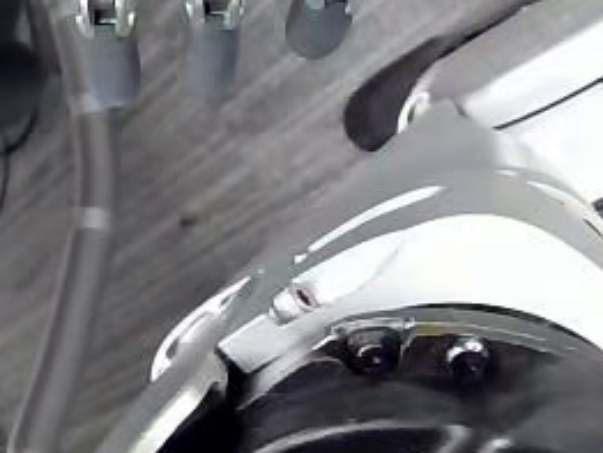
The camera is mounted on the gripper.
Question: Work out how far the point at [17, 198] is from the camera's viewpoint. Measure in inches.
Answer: Its depth is about 31.8 in.

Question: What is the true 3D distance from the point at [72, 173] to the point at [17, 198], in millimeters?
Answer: That's roughly 98 mm.

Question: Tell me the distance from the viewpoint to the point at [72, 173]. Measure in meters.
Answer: Estimated at 0.768 m.

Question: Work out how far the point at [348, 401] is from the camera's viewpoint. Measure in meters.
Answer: 0.136 m.

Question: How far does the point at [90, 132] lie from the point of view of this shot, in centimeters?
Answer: Roughly 71.5 cm.

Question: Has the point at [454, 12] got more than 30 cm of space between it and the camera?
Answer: Yes.

